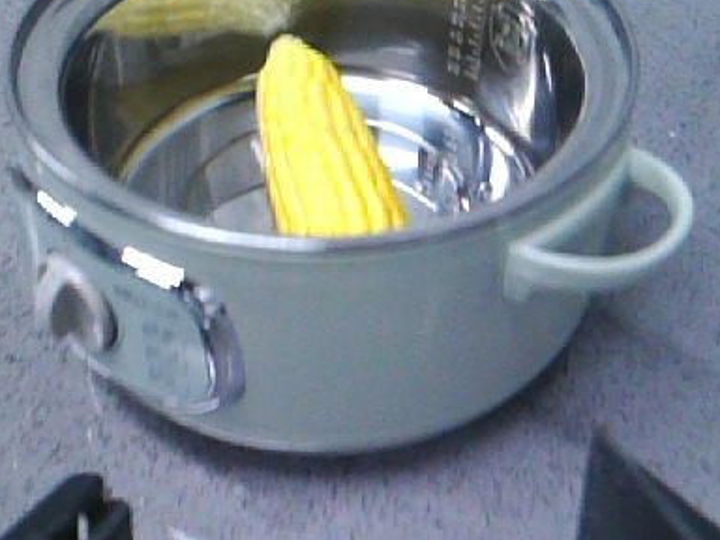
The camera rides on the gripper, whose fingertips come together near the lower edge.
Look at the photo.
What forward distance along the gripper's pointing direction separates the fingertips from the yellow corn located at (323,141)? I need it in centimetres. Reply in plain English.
Close to 27.5 centimetres.

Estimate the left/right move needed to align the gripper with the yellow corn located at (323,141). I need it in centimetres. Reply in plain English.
About 0.9 centimetres to the left.

